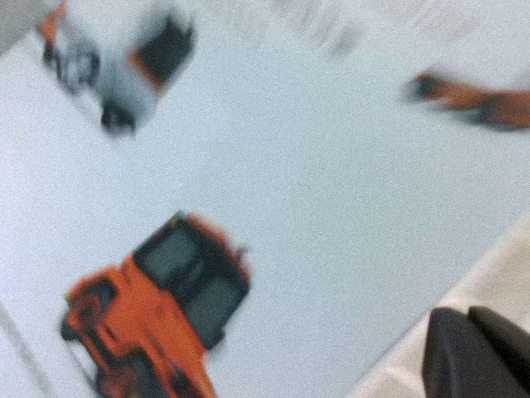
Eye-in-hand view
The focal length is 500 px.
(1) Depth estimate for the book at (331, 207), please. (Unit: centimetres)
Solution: It's about 22.5 cm away.
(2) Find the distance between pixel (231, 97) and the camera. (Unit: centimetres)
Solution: 23.0 cm or so.
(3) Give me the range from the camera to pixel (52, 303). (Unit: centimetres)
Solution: Approximately 21.4 cm.
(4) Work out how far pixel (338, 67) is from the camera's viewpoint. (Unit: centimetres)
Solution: I'd estimate 23.3 cm.
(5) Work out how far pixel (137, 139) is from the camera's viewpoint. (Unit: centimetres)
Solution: About 22.6 cm.
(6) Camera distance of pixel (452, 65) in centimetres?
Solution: I'd estimate 23.5 cm.
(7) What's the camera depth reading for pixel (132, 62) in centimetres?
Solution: Estimated at 23.0 cm.
